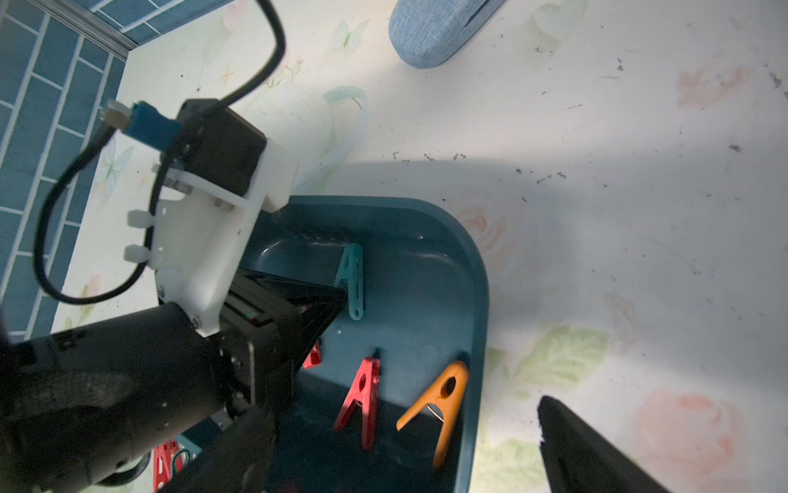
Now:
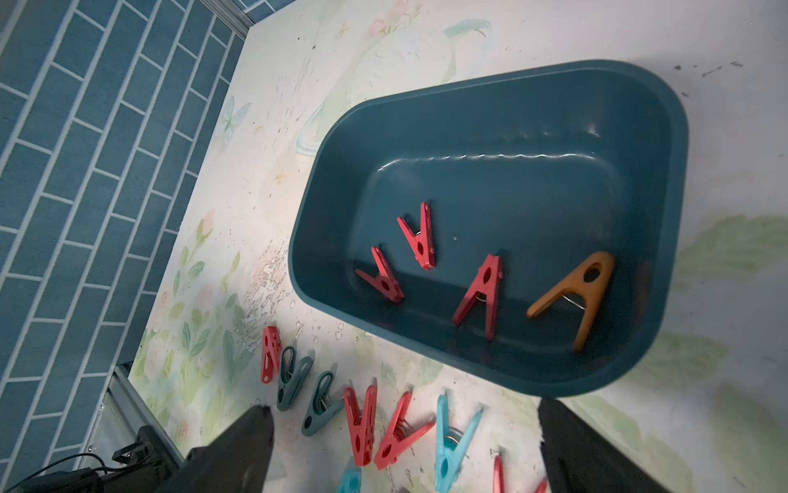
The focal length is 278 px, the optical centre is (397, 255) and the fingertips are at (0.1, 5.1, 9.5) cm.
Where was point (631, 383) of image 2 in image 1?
[487, 488]
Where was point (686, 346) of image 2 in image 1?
[527, 453]
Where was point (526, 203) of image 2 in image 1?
[398, 301]
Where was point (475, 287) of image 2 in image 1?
[352, 394]
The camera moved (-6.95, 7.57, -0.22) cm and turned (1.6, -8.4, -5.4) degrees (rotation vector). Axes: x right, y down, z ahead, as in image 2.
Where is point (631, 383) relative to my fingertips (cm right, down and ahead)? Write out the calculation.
Match in image 1: (487, 488)
Lens distortion: small
Without the rotation = (487, 488) rotated by (-1.6, 8.4, 5.4) degrees = (512, 525)
Parallax in y = 525 - 383 = 142 px
Pixels from centre = 525 - 255 = 270 px
Depth = (focal length * move down - pixels from centre * move ahead) / parallax = (278 * 7.57 - 270 * (-0.22)) / 142 = (2104.46 - (-59.4)) / 142 = 2163.86 / 142 = 15.2 cm
Right of the camera: about 12.8 cm
Down from the camera: about 6.6 cm
Offset = (right, down, depth) - fingertips = (12.8, 6.6, 15.2) - (0.1, 5.1, 9.5) = (12.7, 1.5, 5.7) cm
Between the fingers? no
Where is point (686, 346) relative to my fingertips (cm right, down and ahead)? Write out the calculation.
Match in image 1: (527, 453)
Lens distortion: small
Without the rotation = (527, 453) rotated by (-1.6, 8.4, 5.4) degrees = (562, 497)
Parallax in y = 497 - 346 = 151 px
Pixels from centre = 497 - 255 = 242 px
Depth = (focal length * move down - pixels from centre * move ahead) / parallax = (278 * 7.57 - 242 * (-0.22)) / 151 = (2104.46 - (-53.24)) / 151 = 2157.7 / 151 = 14.3 cm
Right of the camera: about 15.0 cm
Down from the camera: about 4.3 cm
Offset = (right, down, depth) - fingertips = (15.0, 4.3, 14.3) - (0.1, 5.1, 9.5) = (14.9, -0.8, 4.8) cm
Between the fingers? no
